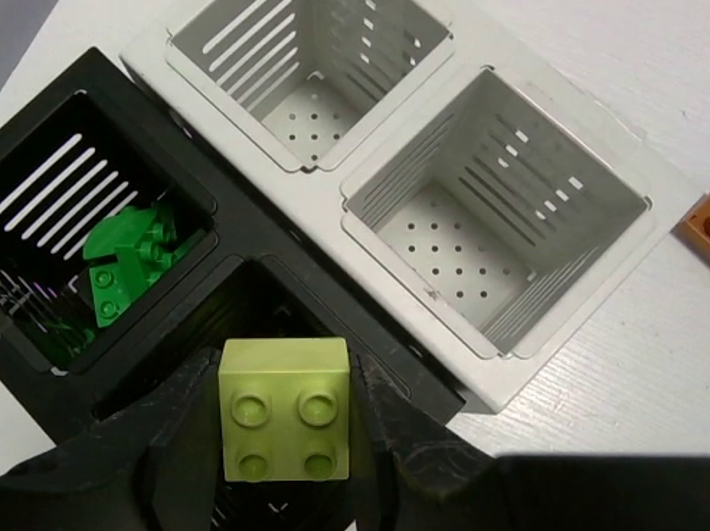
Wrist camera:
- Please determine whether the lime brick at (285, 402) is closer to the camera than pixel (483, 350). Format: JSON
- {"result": true}
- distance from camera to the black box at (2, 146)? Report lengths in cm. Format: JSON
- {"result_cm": 20.0}
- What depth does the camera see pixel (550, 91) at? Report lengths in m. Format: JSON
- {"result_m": 0.211}
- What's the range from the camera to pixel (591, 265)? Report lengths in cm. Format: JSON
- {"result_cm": 19.7}
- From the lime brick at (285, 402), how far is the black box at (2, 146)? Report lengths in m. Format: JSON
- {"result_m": 0.154}
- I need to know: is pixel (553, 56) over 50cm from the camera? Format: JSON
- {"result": false}
